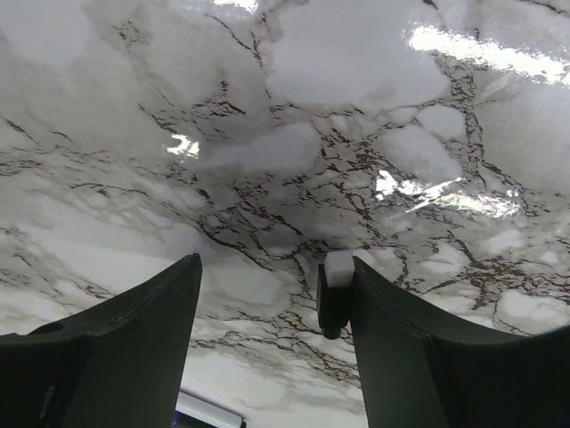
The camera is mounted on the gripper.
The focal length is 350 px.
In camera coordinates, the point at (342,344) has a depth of 18.0 cm.
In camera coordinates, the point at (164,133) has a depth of 12.4 cm.
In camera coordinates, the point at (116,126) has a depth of 12.4 cm.
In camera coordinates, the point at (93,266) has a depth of 15.8 cm.
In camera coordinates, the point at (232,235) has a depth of 14.6 cm.
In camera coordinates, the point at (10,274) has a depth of 16.2 cm.
